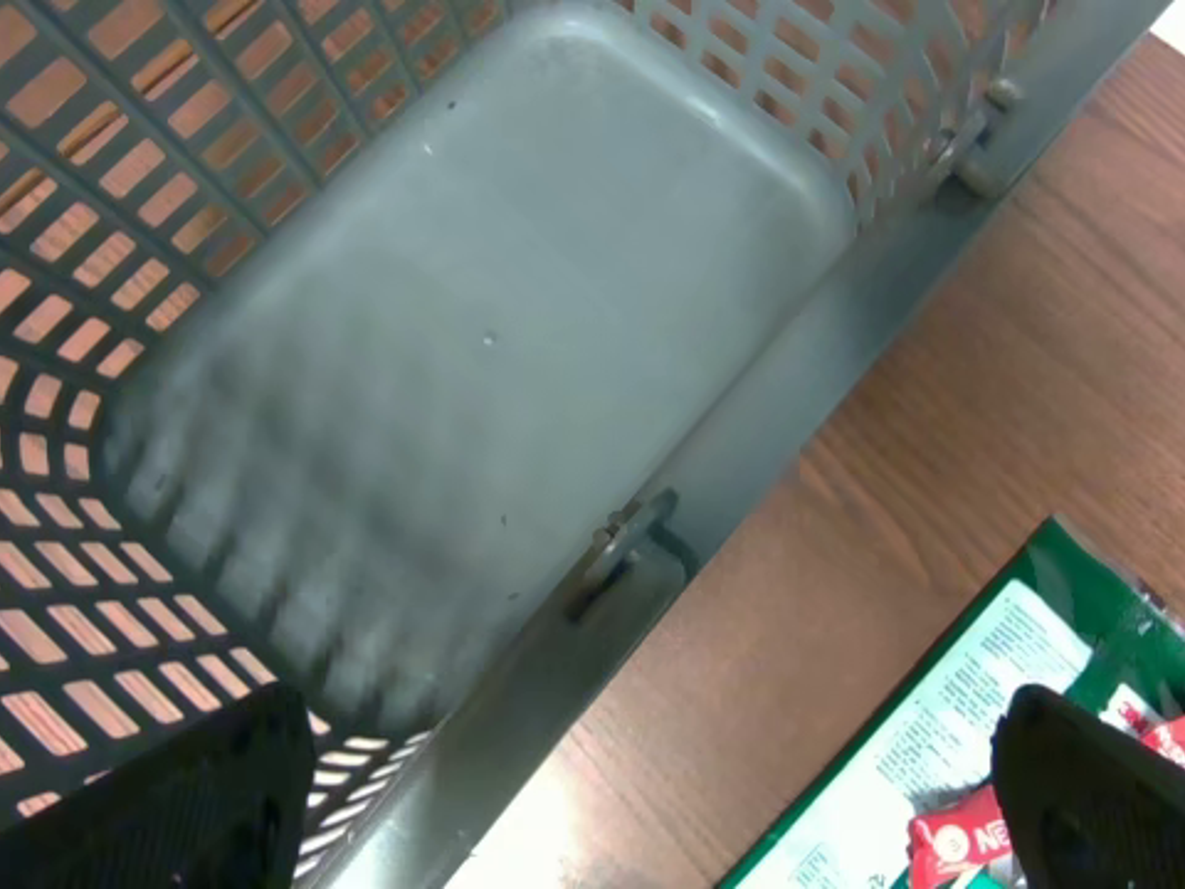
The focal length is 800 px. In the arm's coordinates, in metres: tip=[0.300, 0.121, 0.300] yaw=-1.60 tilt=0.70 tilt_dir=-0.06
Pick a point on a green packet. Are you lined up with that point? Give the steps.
Green packet: at (1067, 628)
Going straight down, the gripper lands at: (627, 665)
Gap right in the picture ~ 0.220 m
Gap up in the picture ~ 0.018 m
Picture right, in the arm's axes = (cos(yaw), sin(yaw)) = (cos(-1.60), sin(-1.60)) = (-0.029, -1.000)
Picture up, in the arm's axes = (-sin(yaw), cos(yaw)) = (1.000, -0.029)
Move = gap right * picture right + gap up * picture up = 0.220 * (-0.029, -1.000) + 0.018 * (1.000, -0.029) = (0.012, -0.221) m
New position = tip + move = (0.300, 0.121) + (0.012, -0.221) = (0.312, -0.100) m
Length of the move = sqrt(0.012**2 + (-0.221)**2) = 0.221 m
Lined up (within 0.02 m)? 0.221 >= 0.02, so no
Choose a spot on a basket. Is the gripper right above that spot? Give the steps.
Basket: at (354, 458)
Going straight down, the gripper lands at: (627, 665)
Gap right in the picture ~ -0.139 m
Gap up in the picture ~ 0.099 m
Picture right, in the arm's axes = (cos(yaw), sin(yaw)) = (cos(-1.60), sin(-1.60)) = (-0.029, -1.000)
Picture up, in the arm's axes = (-sin(yaw), cos(yaw)) = (1.000, -0.029)
Move = gap right * picture right + gap up * picture up = -0.139 * (-0.029, -1.000) + 0.099 * (1.000, -0.029) = (0.103, 0.136) m
New position = tip + move = (0.300, 0.121) + (0.103, 0.136) = (0.403, 0.257) m
Length of the move = sqrt(0.103**2 + 0.136**2) = 0.171 m
Lined up (within 0.02 m)? 0.171 >= 0.02, so no
